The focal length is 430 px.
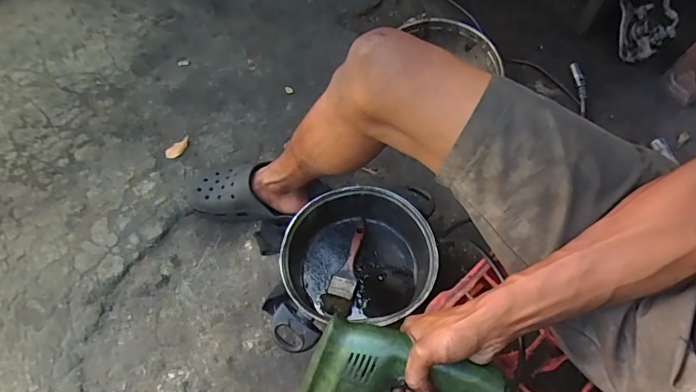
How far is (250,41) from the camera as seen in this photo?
3.380 ft

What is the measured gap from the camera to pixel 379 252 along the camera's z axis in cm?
79.2

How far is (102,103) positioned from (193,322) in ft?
1.978

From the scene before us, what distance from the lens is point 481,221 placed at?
1.472 feet

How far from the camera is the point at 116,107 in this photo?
40.41 inches

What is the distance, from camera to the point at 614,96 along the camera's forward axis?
913 millimetres

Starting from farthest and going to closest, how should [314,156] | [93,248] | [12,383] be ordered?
[93,248]
[12,383]
[314,156]

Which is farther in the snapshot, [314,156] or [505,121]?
[314,156]

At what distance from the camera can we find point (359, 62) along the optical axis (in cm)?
41.6

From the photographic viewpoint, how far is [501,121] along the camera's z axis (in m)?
0.386

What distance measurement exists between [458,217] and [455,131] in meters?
0.446

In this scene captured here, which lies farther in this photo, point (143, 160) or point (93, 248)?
point (143, 160)

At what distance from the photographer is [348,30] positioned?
103.4 centimetres

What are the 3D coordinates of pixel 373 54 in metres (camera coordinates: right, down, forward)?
(0.023, -0.131, 0.403)

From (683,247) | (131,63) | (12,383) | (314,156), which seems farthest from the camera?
(131,63)

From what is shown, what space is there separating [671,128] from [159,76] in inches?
44.72

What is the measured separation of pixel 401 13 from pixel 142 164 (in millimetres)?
695

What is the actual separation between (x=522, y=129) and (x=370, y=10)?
2.539 feet

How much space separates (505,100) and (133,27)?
3.758 feet

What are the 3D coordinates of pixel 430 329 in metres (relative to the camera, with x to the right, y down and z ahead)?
(0.077, 0.126, 0.408)

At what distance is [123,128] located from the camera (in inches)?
38.77

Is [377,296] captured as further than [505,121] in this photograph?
Yes

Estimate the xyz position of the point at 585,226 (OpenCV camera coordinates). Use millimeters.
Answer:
(214, 28, 391)
